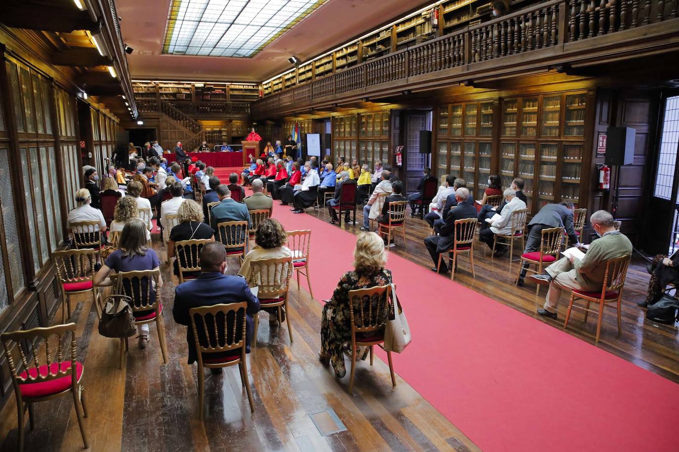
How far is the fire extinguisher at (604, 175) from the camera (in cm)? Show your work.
Endpoints: (604, 164), (604, 189)
Physical size: about 36.5 cm
Size in pixels = 189 - 164 = 25 px
Focal length: about 470 px
Depth = focal length * physical size / size in pixels = 470 * 36.5 / 25 = 686.2 cm
